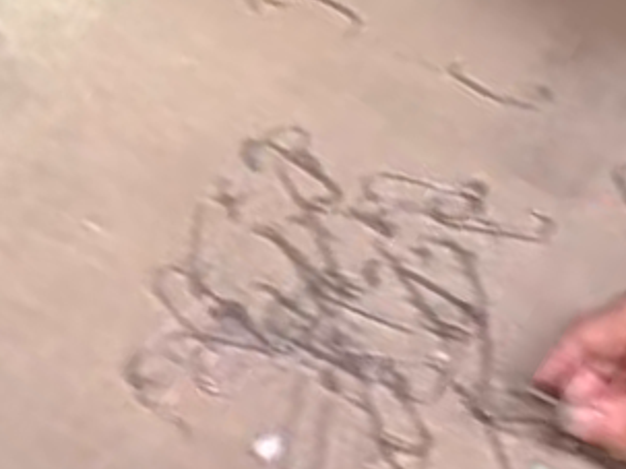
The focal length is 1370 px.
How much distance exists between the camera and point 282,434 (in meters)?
0.479

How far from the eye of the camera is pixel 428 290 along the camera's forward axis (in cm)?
50.7

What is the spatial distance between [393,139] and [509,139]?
0.046 metres

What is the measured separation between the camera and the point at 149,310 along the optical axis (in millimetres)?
505

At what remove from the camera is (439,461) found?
474 mm

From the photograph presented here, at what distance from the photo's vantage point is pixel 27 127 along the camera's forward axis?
55.1 cm

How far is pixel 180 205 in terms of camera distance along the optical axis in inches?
20.87

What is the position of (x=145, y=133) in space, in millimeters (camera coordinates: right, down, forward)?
(-65, -39, 548)

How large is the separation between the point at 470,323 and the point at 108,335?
13.1 centimetres

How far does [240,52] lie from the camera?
56.8 cm

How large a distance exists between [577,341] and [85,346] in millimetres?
178

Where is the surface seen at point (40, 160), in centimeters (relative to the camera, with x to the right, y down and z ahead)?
(-10.5, -2.8, 54.4)

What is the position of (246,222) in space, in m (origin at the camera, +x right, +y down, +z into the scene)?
(-0.025, -0.005, 0.524)

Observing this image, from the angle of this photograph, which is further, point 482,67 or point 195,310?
point 482,67

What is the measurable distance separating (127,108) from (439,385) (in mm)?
171

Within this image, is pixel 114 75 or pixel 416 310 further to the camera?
pixel 114 75

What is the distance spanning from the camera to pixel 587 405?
0.451 meters

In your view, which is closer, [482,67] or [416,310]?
[416,310]

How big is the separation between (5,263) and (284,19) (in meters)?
0.153

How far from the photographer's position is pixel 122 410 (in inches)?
19.21

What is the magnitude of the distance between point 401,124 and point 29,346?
16.7 centimetres
